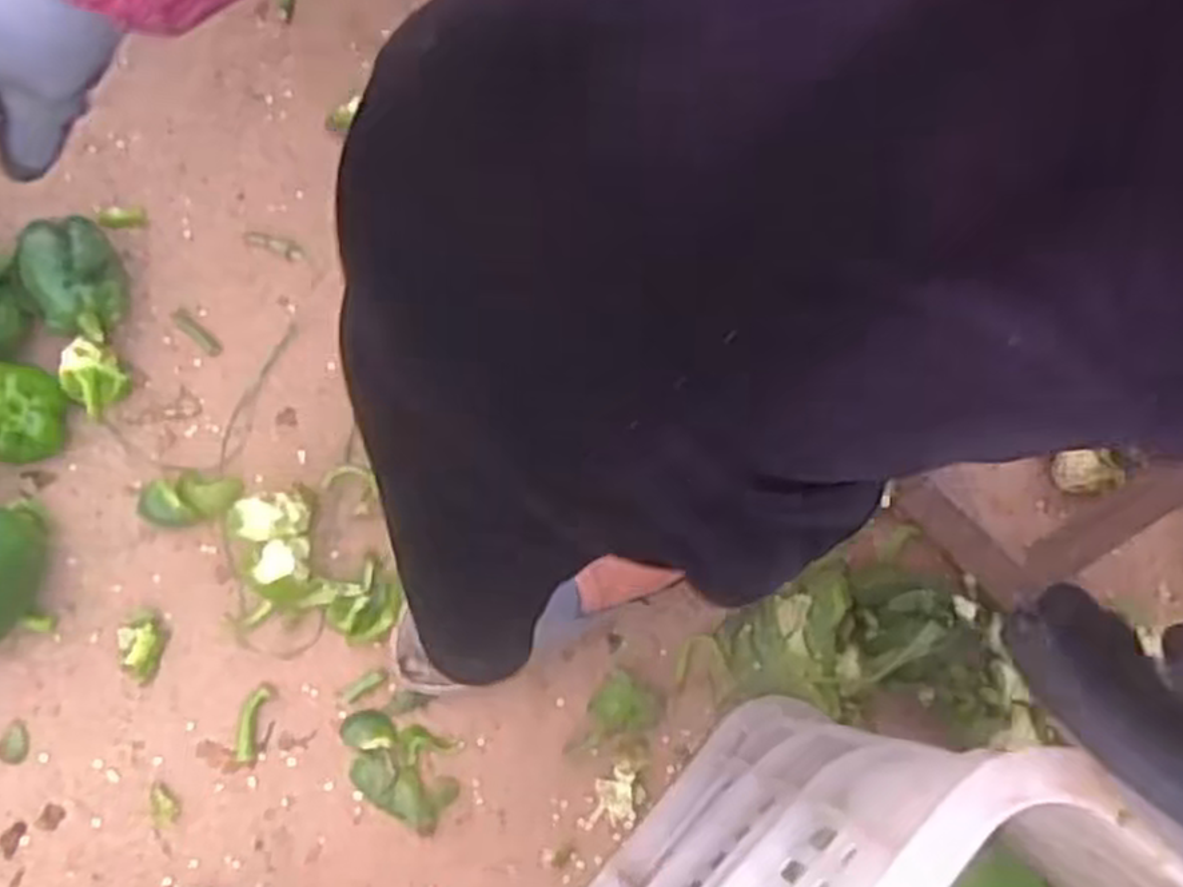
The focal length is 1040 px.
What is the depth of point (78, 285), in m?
0.602
